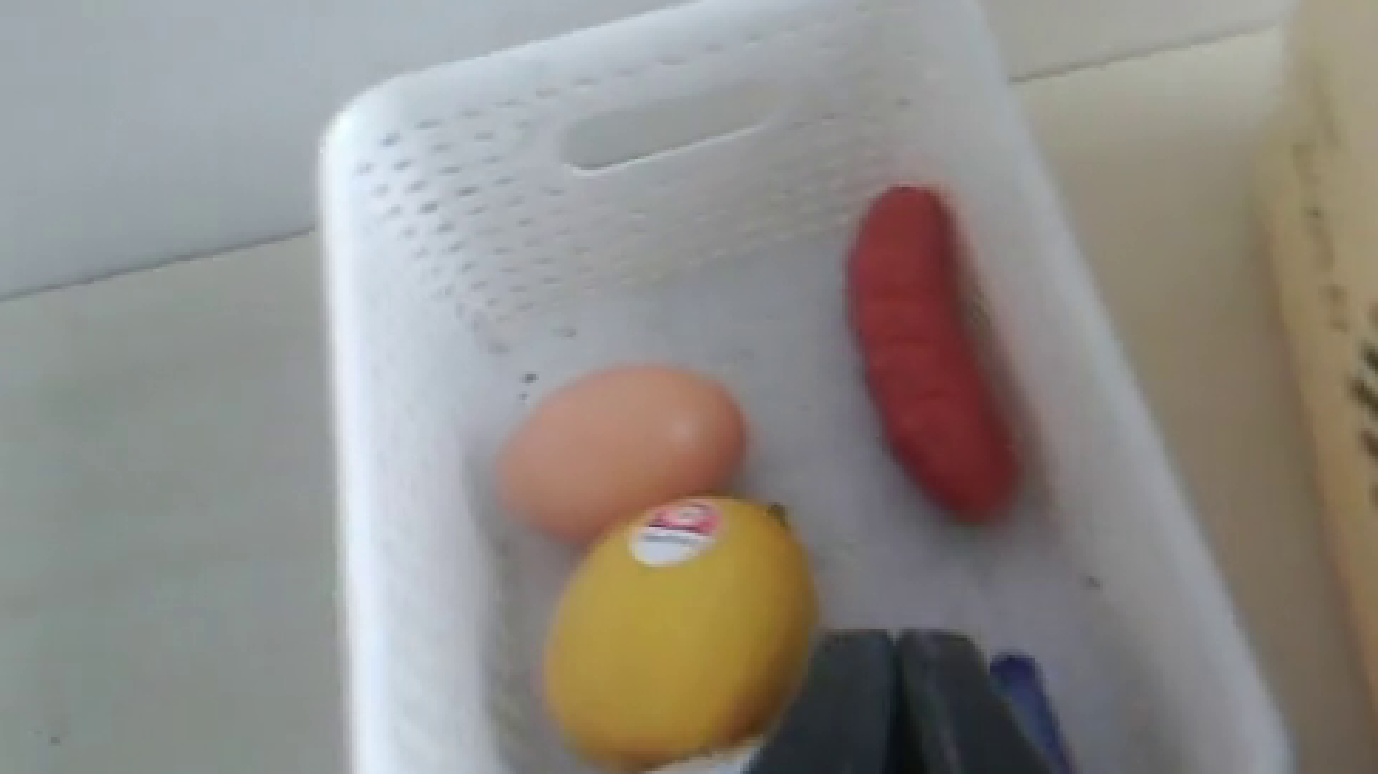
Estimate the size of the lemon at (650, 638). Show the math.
Real span ≈ 5.8 cm
Edge pixels: (545, 667), (816, 593)
Span in the image = √((816 - 545)² + (667 - 593)²) = 281 px
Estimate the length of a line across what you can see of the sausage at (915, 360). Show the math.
Real span ≈ 2.7 cm
Edge pixels: (867, 374), (973, 345)
Span in the image = √((973 - 867)² + (374 - 345)²) = 110 px
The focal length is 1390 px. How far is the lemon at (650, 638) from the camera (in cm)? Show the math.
Distance = focal length × real span / span in the image = 1390 × 5.8 / 281 = 28.7 cm
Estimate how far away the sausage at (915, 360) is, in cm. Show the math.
Distance = focal length × real span / span in the image = 1390 × 2.7 / 110 = 34.1 cm
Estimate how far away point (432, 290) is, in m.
0.345
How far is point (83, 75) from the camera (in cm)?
35.2
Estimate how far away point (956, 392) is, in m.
0.330
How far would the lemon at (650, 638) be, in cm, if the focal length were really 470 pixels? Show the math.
Distance = focal length × real span / span in the image = 470 × 5.8 / 281 = 9.7 cm
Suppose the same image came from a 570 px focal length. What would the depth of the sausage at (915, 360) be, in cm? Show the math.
Distance = focal length × real span / span in the image = 570 × 2.7 / 110 = 14.0 cm
